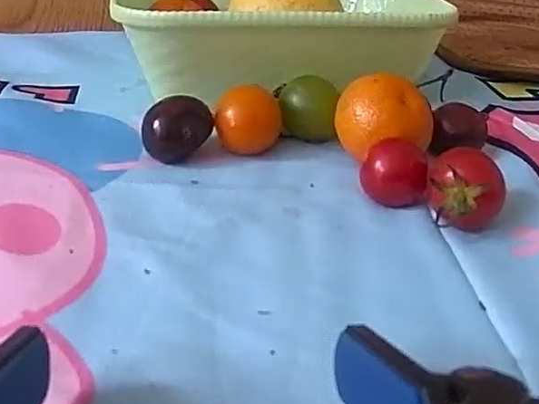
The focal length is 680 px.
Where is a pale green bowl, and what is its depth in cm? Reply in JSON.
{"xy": [394, 24], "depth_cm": 29.0}
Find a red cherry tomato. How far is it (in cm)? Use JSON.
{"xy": [465, 178], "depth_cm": 22.0}
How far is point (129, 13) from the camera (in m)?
0.29
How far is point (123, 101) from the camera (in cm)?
33.9
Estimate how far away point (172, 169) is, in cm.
27.1
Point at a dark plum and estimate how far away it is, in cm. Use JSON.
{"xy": [177, 126], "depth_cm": 26.8}
